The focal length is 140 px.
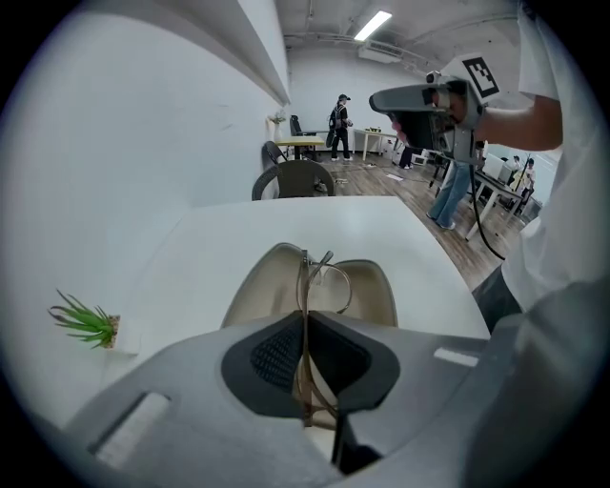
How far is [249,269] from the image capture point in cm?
21.3

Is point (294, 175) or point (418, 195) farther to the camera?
point (418, 195)

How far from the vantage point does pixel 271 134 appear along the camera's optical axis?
1.343 metres

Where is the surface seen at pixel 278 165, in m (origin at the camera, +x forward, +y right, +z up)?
(0.976, -0.190, 0.553)

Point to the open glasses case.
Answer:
(257, 291)

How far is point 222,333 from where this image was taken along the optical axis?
69 millimetres

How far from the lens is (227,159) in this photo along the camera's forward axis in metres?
0.575

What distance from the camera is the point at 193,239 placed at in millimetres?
267

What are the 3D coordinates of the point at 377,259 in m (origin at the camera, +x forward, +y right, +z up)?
(0.213, 0.116, -0.031)

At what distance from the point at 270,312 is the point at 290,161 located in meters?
1.051

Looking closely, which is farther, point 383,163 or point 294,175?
point 383,163

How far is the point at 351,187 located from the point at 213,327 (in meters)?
2.247

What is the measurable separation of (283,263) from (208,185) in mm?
484

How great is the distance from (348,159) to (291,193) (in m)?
2.803

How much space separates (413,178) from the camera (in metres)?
2.285

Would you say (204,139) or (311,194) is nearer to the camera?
(204,139)

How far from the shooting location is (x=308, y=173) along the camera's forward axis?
100.3cm

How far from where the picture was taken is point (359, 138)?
10.344 ft
